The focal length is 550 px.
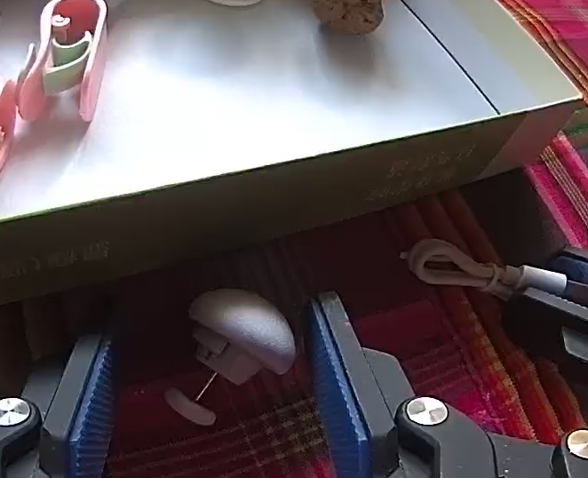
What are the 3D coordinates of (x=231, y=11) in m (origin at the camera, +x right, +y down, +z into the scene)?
(-0.023, -0.087, 0.198)

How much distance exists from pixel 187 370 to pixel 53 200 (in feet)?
0.190

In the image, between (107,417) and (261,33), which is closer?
(107,417)

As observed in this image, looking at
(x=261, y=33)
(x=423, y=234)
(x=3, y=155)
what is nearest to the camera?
(x=3, y=155)

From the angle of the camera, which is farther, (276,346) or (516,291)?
(516,291)

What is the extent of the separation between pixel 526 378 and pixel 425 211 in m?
0.062

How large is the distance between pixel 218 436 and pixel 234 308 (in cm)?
3.3

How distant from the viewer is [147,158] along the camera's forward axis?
15.2 centimetres

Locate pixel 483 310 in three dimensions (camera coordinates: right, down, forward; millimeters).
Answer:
(58, 22, 158)

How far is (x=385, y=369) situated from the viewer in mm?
93

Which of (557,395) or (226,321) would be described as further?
(557,395)

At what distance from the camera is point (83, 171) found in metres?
0.144

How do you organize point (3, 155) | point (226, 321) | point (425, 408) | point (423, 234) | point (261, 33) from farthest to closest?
1. point (261, 33)
2. point (423, 234)
3. point (3, 155)
4. point (226, 321)
5. point (425, 408)

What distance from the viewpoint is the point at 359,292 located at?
0.151 m

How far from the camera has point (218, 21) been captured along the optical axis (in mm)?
193

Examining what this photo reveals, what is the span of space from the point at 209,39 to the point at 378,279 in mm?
104

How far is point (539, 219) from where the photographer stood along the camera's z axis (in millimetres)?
185

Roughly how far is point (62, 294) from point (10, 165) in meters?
0.042

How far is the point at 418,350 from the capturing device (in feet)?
0.479

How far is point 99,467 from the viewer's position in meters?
0.088

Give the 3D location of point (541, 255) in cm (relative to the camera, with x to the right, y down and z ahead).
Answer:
(8.6, 0.8, 17.7)

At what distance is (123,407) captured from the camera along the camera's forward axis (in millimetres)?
118
